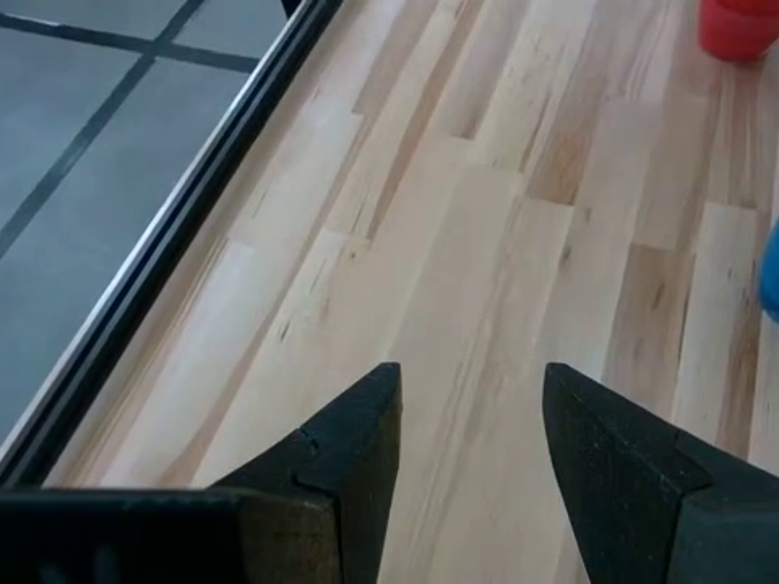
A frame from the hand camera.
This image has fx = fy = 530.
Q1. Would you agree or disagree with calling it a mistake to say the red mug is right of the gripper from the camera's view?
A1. Disagree

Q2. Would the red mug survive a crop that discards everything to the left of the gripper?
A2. Yes

